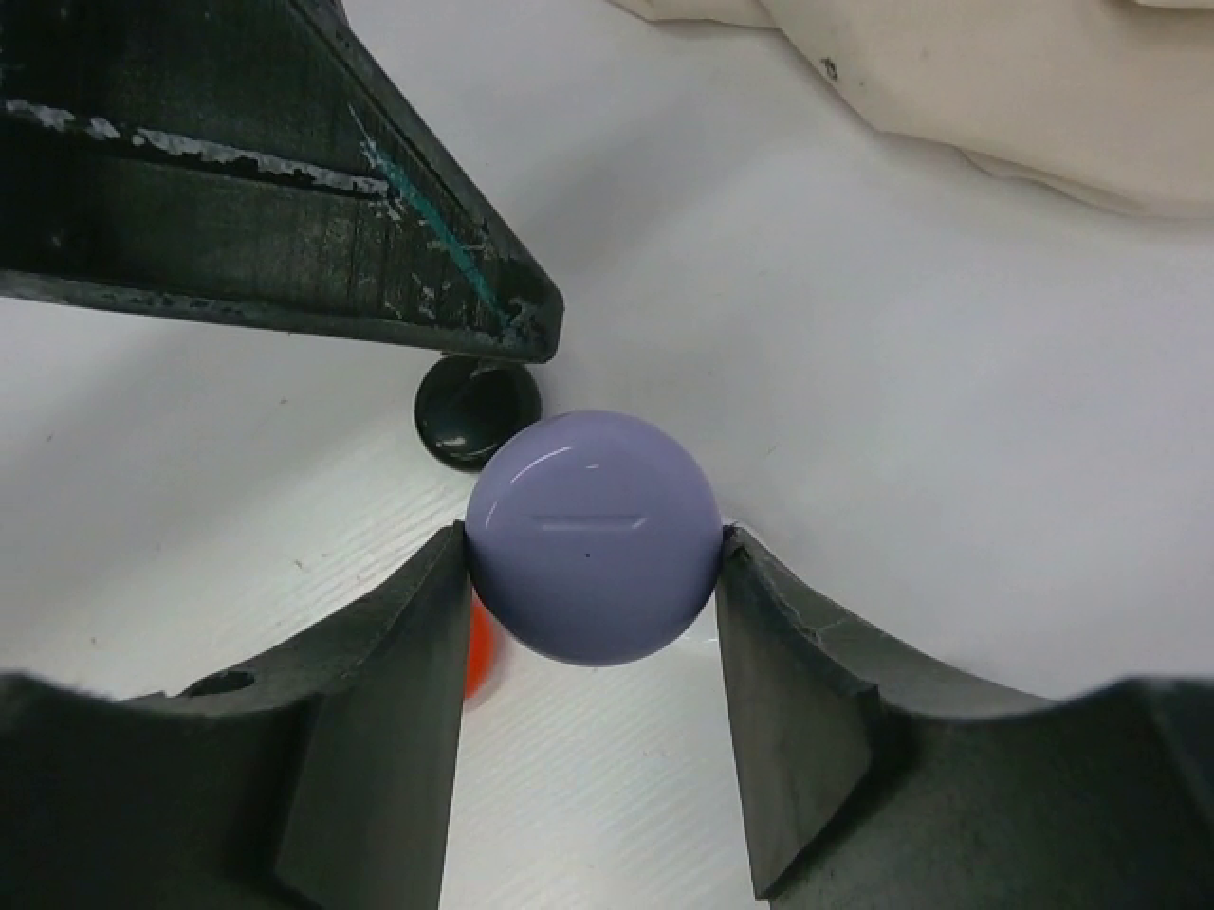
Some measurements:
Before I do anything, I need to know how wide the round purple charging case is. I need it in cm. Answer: That'd be about 4.6 cm.
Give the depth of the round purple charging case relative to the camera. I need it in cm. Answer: Somewhere near 13.0 cm.
